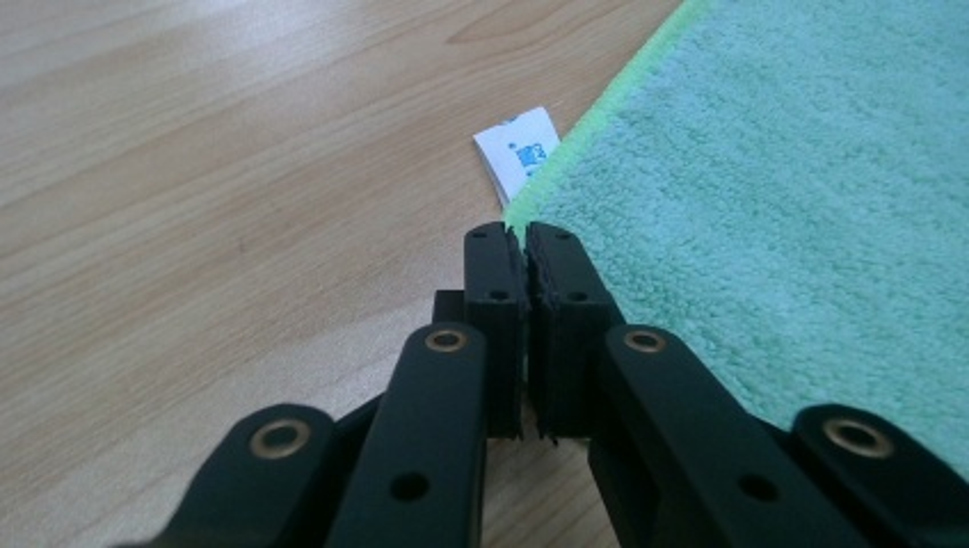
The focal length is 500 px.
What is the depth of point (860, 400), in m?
0.097
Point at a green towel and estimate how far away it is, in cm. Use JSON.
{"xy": [755, 176], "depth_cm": 12.4}
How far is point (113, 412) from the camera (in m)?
0.095
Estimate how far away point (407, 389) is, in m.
0.065
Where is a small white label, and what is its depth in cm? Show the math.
Position in the image: (515, 142)
Edge pixels: (490, 170), (558, 140)
Span in the image = √((558 - 490)² + (170 - 140)²) = 74 px
True span ≈ 2.0 cm
Distance from the camera = focal length · true span / span in the image = 500 · 2.0 / 74 = 13.5 cm
